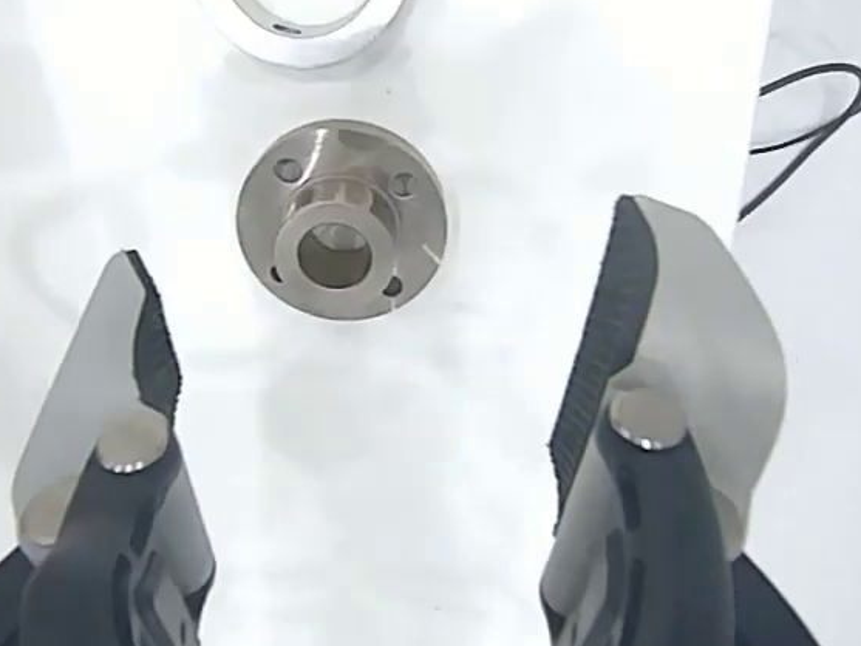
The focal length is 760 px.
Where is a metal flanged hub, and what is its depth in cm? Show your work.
Position in the image: (347, 218)
Edges: (265, 151), (421, 290)
Span in the image = sqrt((421 - 265)^2 + (290 - 151)^2) = 209 px
Actual span ≈ 5.6 cm
Depth = focal length * actual span / span in the image = 760 * 5.6 / 209 = 20.4 cm
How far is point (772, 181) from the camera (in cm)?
78.1
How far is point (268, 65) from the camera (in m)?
0.192
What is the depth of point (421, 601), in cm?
27.8
